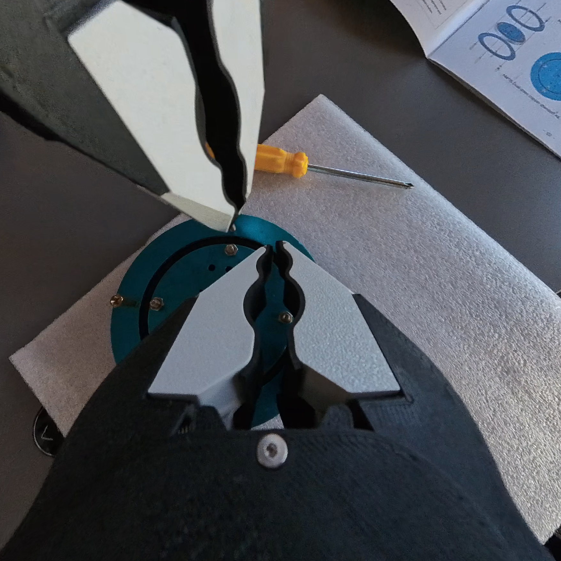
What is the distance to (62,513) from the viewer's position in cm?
4.7

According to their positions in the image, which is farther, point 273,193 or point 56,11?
point 273,193

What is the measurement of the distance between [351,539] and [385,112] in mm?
235

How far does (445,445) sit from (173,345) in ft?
0.23

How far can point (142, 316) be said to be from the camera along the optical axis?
0.473 feet

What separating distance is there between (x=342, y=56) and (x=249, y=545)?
0.901 feet

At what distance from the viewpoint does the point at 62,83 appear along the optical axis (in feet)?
0.15

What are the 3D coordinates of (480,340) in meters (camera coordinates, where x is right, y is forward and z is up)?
(0.125, 0.166, -0.037)

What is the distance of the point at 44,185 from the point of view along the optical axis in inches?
7.28

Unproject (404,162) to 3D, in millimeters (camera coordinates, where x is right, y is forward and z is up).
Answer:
(89, 185, 86)

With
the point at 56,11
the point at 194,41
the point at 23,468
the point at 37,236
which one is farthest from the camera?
the point at 37,236

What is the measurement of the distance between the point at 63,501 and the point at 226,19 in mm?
119

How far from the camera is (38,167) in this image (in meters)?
0.19

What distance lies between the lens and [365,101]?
0.632 feet

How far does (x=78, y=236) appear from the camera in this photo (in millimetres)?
179

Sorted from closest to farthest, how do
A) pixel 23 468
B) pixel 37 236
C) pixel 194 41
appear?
pixel 194 41 → pixel 23 468 → pixel 37 236

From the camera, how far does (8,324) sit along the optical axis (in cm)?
17.1

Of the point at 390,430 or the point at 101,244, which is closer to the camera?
the point at 390,430

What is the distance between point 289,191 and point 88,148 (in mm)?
139

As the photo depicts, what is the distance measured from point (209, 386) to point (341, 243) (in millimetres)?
134

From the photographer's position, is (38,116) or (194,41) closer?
(38,116)

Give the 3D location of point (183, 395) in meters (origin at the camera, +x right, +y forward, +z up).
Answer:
(-0.024, 0.065, -0.028)

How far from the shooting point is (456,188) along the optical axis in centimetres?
18.2
